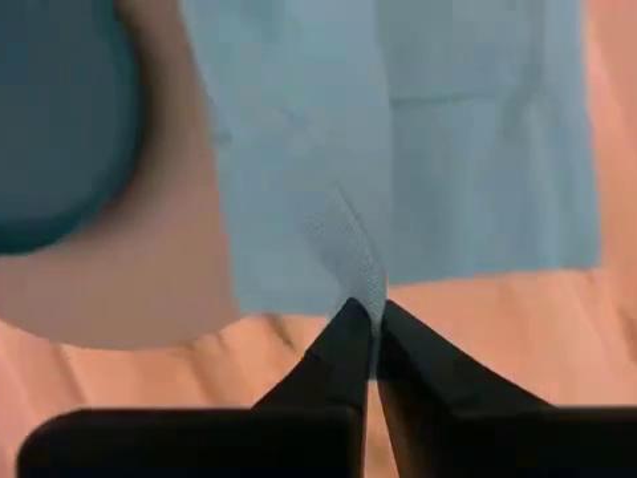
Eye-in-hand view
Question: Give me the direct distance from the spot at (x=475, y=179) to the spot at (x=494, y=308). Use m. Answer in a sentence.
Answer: The segment joining the spot at (x=475, y=179) and the spot at (x=494, y=308) has a length of 0.081 m.

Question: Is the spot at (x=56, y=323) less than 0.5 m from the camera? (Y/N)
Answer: Y.

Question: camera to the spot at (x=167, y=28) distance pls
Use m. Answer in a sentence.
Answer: The distance from the camera to the spot at (x=167, y=28) comes out to 0.274 m.

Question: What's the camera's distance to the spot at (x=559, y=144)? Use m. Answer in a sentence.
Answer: The spot at (x=559, y=144) sits 0.247 m from the camera.

